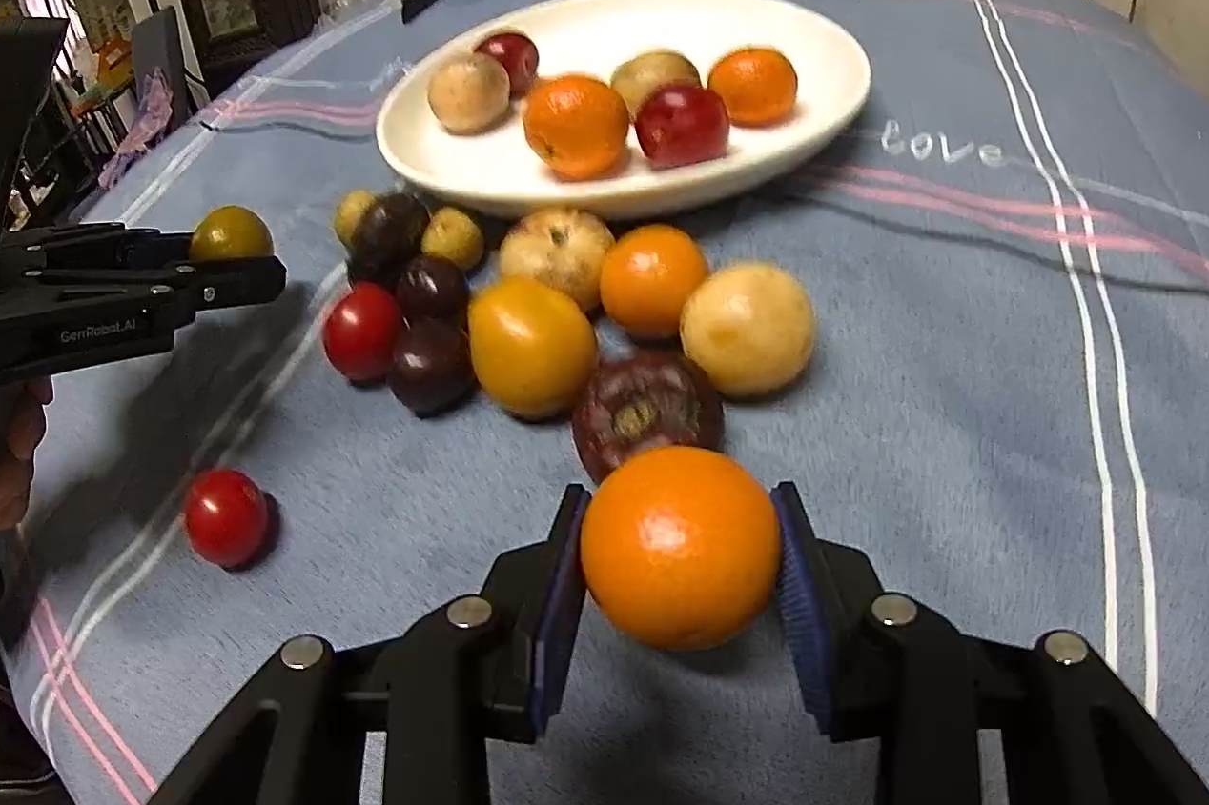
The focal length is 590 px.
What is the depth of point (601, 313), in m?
0.202
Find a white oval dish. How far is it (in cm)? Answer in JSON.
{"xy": [584, 33], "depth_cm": 35.2}
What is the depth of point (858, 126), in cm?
27.4
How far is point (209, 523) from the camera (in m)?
0.128
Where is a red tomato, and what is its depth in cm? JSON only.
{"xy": [360, 330], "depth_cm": 17.4}
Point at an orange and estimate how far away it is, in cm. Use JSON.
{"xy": [679, 532], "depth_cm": 9.3}
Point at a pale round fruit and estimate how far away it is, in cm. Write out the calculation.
Position in the image: (747, 326)
Opposite edges: (706, 279), (796, 377)
Apparent span = √((796 - 706)² + (377 - 279)²) = 133 px
Actual span ≈ 3.7 cm
Depth = focal length × actual span / apparent span = 590 × 3.7 / 133 = 16.4 cm
